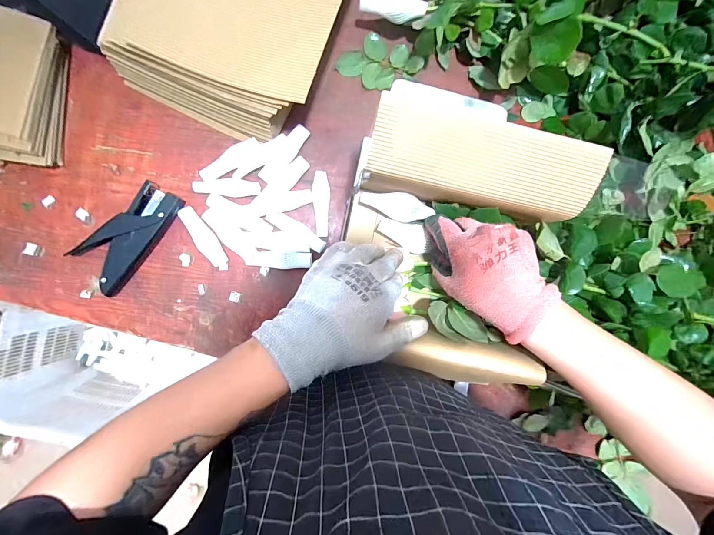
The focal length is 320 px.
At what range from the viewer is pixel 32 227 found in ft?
1.405

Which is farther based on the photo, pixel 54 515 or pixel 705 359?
pixel 705 359

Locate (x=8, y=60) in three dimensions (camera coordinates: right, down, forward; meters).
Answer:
(-0.415, -0.247, 0.385)

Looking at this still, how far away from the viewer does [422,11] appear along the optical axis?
42.1 centimetres

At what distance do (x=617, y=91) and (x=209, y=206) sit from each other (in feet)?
1.852

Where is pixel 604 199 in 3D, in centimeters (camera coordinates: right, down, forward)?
(38.5, -10.6, 50.3)

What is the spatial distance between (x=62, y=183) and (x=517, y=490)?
0.590 m

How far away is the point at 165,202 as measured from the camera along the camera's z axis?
0.423m

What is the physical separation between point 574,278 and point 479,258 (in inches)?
5.20

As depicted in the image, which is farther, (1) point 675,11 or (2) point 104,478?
(1) point 675,11

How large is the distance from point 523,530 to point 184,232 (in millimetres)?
457

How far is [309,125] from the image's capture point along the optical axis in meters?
0.456

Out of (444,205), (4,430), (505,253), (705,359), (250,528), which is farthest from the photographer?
(4,430)

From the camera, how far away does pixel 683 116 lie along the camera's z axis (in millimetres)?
501

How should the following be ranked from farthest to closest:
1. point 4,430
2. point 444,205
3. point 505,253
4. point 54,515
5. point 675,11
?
point 4,430, point 675,11, point 444,205, point 505,253, point 54,515

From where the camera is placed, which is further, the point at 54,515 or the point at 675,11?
the point at 675,11

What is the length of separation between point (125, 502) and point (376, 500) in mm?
171

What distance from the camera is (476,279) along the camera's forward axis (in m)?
0.291

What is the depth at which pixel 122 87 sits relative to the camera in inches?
16.95

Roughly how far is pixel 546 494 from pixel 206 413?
0.221 m

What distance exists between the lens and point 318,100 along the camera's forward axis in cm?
45.8

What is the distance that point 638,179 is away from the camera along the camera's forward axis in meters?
0.495

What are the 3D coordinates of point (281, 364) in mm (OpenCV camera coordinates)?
(-54, 68, 229)
